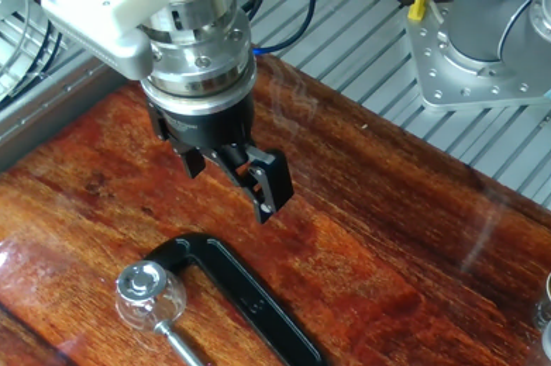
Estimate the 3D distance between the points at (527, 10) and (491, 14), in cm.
5.2
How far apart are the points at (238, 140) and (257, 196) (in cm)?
6.3
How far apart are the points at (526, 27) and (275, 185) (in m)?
0.51
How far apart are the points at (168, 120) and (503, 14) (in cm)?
56.8
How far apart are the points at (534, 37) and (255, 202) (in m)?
0.49
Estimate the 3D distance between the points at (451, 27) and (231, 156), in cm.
56.9
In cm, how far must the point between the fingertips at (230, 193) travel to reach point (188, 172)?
4.7
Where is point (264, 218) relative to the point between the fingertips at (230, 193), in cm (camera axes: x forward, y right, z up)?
-2.6, 3.7, -2.7
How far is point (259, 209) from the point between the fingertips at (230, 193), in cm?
5.7
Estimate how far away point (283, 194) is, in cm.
58.1
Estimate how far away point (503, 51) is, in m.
0.92
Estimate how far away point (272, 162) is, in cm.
54.1
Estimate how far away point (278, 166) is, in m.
0.55
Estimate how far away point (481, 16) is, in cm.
92.2
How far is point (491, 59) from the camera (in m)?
0.99
